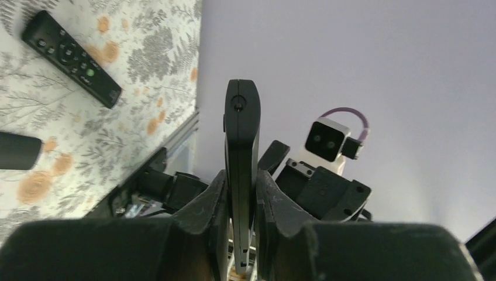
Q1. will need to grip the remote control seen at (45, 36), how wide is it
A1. 36 millimetres.

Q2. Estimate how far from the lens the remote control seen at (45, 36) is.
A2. 258 millimetres.

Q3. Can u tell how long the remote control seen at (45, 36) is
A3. 146 millimetres.

